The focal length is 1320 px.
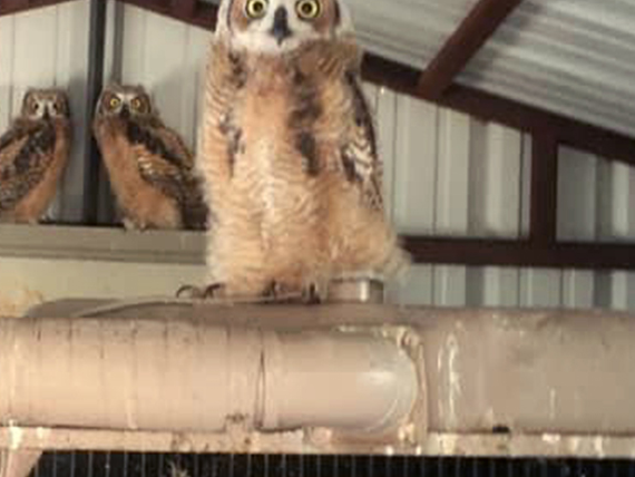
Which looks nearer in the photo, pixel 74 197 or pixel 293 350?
pixel 293 350

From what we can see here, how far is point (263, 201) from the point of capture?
6.60 feet

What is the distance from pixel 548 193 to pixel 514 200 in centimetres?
11

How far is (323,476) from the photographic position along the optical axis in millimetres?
1526

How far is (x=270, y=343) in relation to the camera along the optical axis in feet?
4.61

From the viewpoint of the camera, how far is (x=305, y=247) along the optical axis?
1.89 meters

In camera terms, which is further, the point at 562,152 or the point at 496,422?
the point at 562,152

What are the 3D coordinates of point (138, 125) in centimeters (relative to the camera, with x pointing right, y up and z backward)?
(-53, 34, -387)

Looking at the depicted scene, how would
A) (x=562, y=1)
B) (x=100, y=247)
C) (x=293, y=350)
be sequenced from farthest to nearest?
(x=100, y=247)
(x=562, y=1)
(x=293, y=350)

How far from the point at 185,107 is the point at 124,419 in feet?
9.26

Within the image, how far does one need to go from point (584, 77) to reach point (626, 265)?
2.36ft

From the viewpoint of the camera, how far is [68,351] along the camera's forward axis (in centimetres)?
137

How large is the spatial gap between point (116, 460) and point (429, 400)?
1.19ft

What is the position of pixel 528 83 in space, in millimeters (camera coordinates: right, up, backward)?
(622, 460, -3944)

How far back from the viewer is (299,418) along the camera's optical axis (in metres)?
1.41

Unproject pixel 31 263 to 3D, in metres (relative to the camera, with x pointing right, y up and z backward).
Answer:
(-0.84, -0.07, -3.84)

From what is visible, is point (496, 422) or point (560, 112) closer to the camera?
point (496, 422)

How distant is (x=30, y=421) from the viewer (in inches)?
55.1

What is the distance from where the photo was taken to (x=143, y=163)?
3.84 m

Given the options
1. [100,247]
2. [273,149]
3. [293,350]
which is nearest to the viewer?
[293,350]

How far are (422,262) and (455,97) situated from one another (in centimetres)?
53

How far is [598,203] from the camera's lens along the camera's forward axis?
427 cm

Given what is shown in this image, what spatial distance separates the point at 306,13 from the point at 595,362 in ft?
2.69
